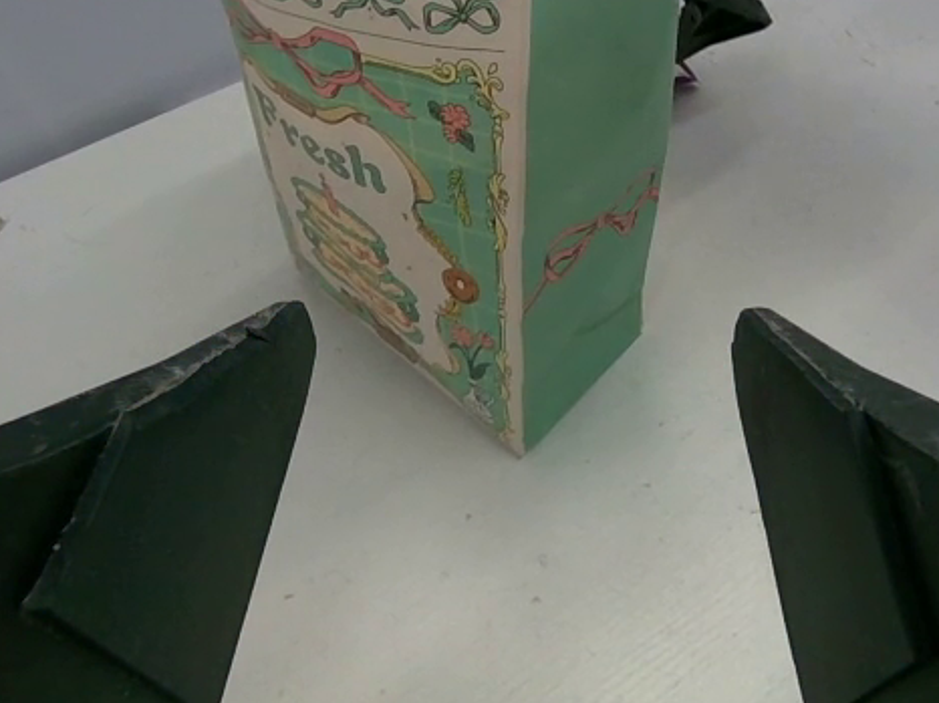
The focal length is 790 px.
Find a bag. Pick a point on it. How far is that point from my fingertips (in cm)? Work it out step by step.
Where the fingertips would meet: at (518, 324), depth ≈ 14.9 cm
Bag: at (462, 117), depth ≈ 28.7 cm
Ahead = object depth - fingertip depth = 28.7 - 14.9 = 13.8 cm
Right of the fingertips ≈ -2.5 cm
Down from the fingertips ≈ -5.9 cm
Total distance = √(ahead² + right² + down²) = √(13.8² + (-2.5)² + (-5.9)²) = 15.2 cm
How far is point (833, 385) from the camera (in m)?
0.10
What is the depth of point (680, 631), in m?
0.36
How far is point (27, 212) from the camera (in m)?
0.59
